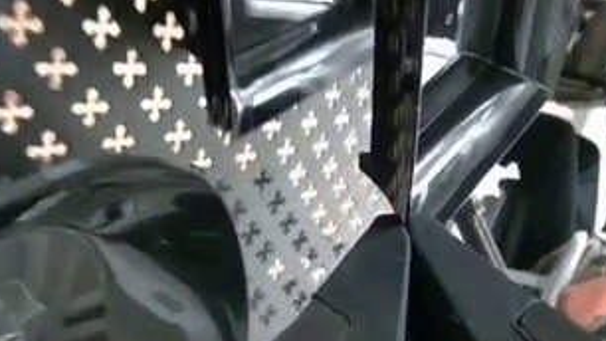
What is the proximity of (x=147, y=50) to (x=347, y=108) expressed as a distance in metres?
0.079

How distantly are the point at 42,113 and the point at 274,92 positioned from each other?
4.9 centimetres

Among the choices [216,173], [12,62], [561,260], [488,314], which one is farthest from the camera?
[561,260]

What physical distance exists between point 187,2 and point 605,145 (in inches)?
76.38

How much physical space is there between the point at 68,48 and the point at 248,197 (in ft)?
0.232

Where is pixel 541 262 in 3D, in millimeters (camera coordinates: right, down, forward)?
(710, 273, 1868)

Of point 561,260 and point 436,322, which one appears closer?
point 436,322

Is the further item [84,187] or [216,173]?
[216,173]

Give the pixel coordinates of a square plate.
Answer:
(399,74)

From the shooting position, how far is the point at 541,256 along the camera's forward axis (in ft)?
6.117

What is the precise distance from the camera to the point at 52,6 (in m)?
0.116

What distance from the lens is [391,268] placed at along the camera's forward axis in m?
0.083

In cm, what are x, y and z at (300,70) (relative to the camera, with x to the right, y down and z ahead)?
(0.0, -2.4, 15.3)

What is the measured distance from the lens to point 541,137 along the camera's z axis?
1886mm

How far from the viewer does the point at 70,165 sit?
13.3 cm

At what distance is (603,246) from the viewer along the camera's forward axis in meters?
1.805

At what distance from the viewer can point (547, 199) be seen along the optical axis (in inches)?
73.23

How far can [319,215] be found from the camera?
0.692 feet
